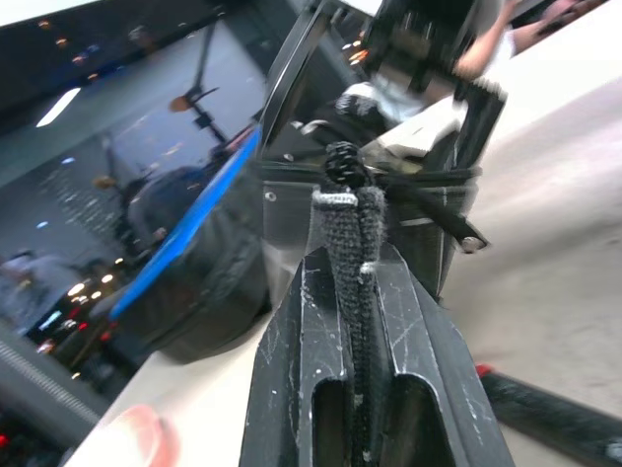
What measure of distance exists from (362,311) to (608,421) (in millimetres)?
122

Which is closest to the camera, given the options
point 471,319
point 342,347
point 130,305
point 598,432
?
point 342,347

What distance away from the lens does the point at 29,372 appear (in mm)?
635

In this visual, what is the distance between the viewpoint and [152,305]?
15.23 inches

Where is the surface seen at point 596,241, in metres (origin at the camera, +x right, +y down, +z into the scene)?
(0.155, 0.004, 0.209)

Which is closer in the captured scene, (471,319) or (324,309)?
(324,309)

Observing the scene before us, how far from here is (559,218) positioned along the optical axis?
24.2cm

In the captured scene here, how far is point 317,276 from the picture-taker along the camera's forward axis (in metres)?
0.074

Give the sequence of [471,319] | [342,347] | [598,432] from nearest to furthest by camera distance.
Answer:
[342,347], [598,432], [471,319]

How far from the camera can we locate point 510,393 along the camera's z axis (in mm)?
162

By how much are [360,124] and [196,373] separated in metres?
0.669

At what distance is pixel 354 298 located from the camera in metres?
0.070

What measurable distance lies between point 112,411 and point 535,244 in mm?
495

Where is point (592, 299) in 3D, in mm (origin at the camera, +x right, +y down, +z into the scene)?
(135, 32, 185)

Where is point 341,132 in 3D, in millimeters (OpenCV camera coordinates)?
(69, -225, 877)

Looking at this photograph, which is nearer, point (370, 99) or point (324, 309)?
point (324, 309)

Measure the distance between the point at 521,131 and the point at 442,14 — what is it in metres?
0.256

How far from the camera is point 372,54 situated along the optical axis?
0.563 ft

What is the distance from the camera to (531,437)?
156 mm

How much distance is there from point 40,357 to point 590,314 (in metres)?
0.764

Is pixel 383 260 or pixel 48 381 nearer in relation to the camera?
pixel 383 260

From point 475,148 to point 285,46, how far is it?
92 millimetres

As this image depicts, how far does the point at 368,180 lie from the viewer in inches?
3.18
